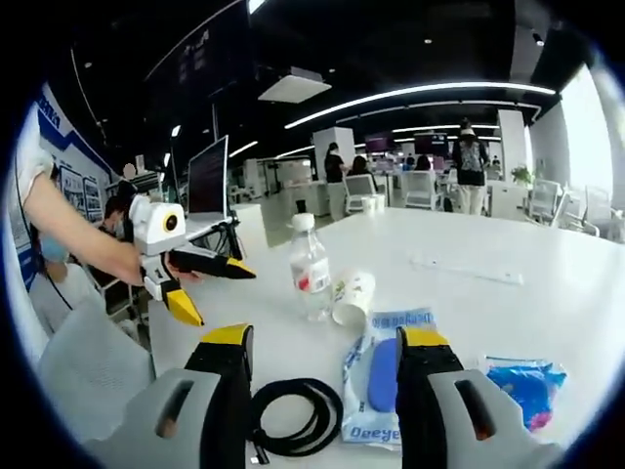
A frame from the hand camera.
Q1. is the bottle near (309, 259) over 0.4 feet wide
(Y/N)
A1. N

